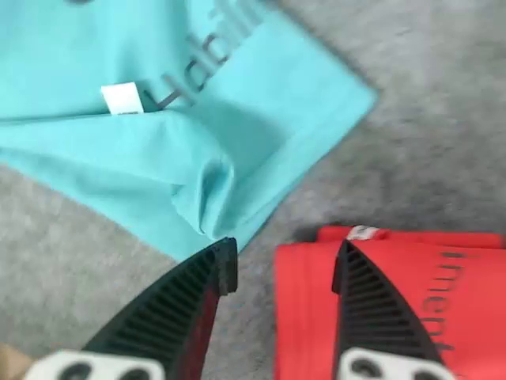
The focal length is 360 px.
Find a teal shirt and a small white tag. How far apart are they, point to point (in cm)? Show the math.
Teal shirt: at (247, 99), depth ≈ 17.4 cm
Small white tag: at (122, 98), depth ≈ 16.4 cm
Offset across the image ≈ 5.7 cm
Depth offset = 17.4 − 16.4 = 1.0 cm
Distance = √(offset across the image² + depth offset²) = √(5.7² + 1.0²) = 5.8 cm
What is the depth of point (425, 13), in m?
0.163
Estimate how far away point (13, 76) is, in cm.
16.4
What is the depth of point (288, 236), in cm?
20.5
